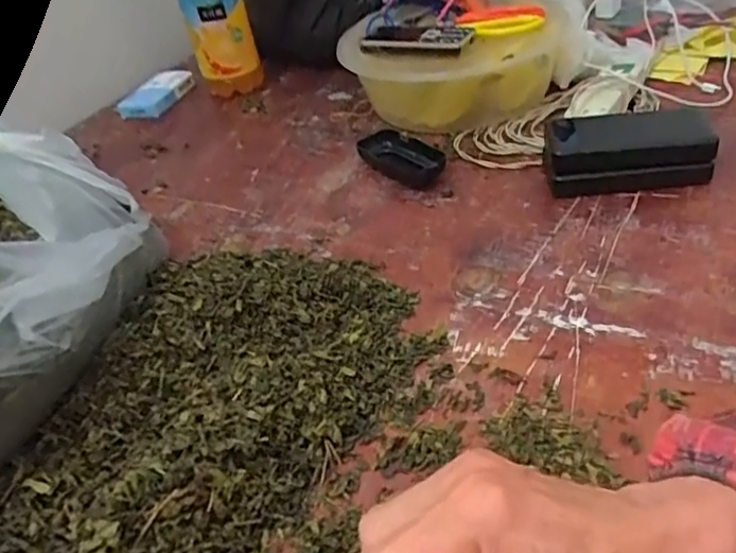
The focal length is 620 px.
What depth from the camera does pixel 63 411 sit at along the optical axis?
42.0cm

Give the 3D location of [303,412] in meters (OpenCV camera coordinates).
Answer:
(-0.041, 0.088, 0.419)

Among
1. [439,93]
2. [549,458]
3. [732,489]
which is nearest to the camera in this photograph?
[732,489]

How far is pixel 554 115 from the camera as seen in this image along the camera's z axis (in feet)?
2.383

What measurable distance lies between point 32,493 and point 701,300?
0.476 meters

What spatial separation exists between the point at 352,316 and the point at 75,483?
0.700 ft

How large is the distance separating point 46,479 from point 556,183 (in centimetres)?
46.6

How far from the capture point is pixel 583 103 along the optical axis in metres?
0.667

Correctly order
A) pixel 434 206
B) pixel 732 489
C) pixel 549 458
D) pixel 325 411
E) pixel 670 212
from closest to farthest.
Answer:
1. pixel 732 489
2. pixel 549 458
3. pixel 325 411
4. pixel 670 212
5. pixel 434 206

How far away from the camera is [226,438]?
1.282 feet

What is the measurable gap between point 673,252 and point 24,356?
47.4 centimetres

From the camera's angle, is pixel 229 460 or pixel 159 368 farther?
pixel 159 368

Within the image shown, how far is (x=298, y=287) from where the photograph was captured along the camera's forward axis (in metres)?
0.503

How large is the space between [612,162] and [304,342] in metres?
0.329

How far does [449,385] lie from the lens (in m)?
0.443

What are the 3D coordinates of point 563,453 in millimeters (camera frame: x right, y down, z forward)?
(123, 111, 386)

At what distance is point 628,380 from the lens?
1.371ft

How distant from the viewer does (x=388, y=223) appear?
2.002 ft

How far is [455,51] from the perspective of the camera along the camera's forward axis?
65.0cm

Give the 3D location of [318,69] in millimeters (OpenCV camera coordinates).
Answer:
(-77, -331, 982)

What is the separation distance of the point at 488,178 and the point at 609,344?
0.255 m

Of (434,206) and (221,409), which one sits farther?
(434,206)

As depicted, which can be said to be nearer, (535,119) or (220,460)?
(220,460)
